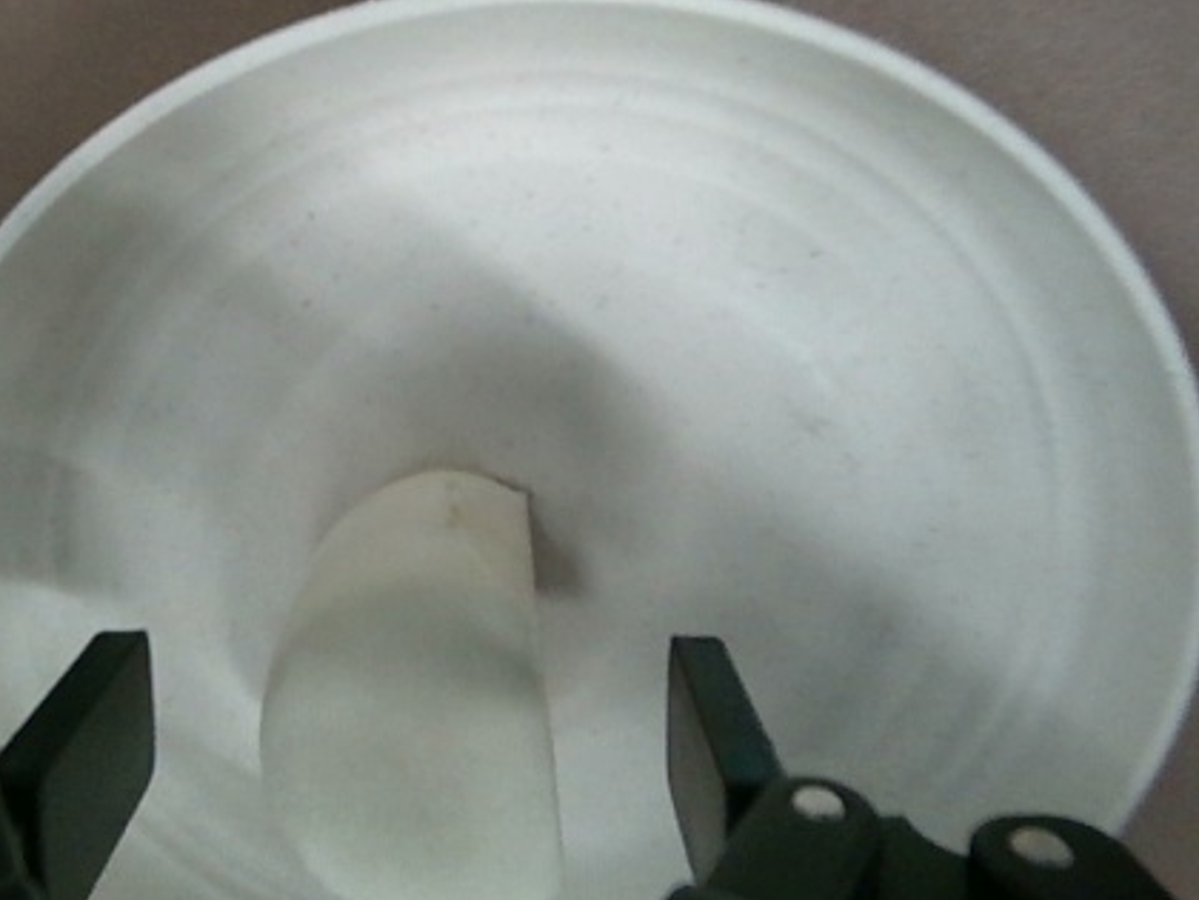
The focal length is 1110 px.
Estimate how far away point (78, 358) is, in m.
0.16
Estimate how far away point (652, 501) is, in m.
0.18
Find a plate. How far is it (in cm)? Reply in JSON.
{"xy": [840, 321], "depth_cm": 16.7}
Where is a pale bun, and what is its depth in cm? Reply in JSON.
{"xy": [426, 701], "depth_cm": 14.4}
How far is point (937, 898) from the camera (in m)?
0.10
